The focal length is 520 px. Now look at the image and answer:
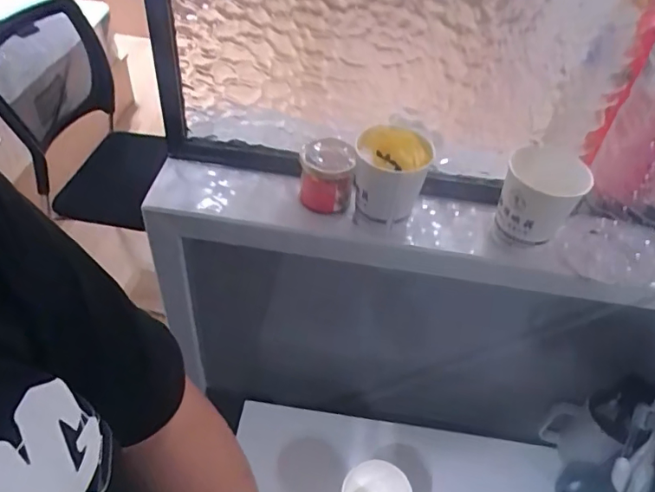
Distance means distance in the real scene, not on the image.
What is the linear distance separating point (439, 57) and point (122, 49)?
5.856 ft

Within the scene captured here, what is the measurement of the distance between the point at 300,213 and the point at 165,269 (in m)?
0.163

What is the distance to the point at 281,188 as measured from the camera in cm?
54.1

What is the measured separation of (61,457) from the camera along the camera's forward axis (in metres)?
0.242

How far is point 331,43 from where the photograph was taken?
45.6 cm

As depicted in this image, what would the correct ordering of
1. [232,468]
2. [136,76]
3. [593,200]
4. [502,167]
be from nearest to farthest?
[232,468]
[593,200]
[502,167]
[136,76]

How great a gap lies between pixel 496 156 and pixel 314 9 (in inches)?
8.66

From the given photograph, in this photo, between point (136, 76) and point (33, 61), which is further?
point (136, 76)

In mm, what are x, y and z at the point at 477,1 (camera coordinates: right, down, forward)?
(119, -193, 412)

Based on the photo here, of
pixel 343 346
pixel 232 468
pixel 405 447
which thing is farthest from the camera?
pixel 343 346

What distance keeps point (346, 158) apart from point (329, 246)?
88mm

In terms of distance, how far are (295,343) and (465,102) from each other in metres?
0.417

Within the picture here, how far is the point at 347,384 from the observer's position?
0.745 m

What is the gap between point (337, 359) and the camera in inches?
29.16

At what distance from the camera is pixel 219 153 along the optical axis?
553 millimetres

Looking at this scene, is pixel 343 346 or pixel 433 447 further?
pixel 343 346

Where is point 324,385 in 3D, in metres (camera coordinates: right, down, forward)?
(-0.004, 0.200, 0.752)

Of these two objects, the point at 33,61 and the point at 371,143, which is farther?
the point at 33,61

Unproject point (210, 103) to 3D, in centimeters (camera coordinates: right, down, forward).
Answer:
(-11.5, -14.0, 51.1)

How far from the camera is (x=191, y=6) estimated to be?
1.433 feet

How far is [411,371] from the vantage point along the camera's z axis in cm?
71.3

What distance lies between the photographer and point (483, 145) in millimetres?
504

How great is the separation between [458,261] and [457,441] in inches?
11.51
